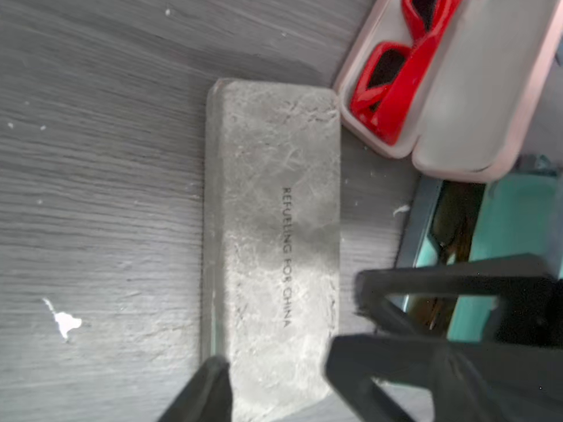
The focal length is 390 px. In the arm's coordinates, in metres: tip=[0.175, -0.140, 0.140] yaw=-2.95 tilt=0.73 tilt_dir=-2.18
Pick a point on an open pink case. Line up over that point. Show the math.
Open pink case: at (481, 78)
Where the gripper would land: (207, 279)
Gap right in the image ≈ 0.162 m
Gap up in the image ≈ 0.100 m
Image right, in the arm's axes = (cos(yaw), sin(yaw)) = (cos(-2.95), sin(-2.95)) = (-0.982, -0.190)
Image up, in the arm's axes = (-sin(yaw), cos(yaw)) = (0.190, -0.982)
Move = gap right * image right + gap up * image up = 0.162 * (-0.982, -0.190) + 0.100 * (0.190, -0.982) = (-0.140, -0.129) m
Target = tip + move = (0.175, -0.140) + (-0.140, -0.129) = (0.035, -0.269) m
Length of the move = sqrt((-0.140)^2 + (-0.129)^2) = 0.190 m
Lined up already (within 0.02 m)? 0.190 >= 0.02, so no
